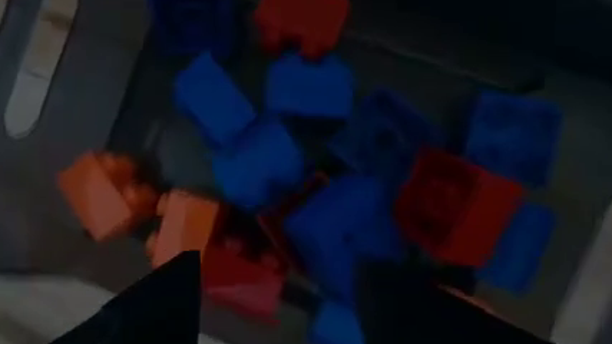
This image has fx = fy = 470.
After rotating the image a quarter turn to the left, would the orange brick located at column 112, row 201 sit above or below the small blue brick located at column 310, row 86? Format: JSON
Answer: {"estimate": "below"}
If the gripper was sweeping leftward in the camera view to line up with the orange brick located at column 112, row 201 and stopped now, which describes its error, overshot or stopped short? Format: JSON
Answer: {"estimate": "stopped short"}
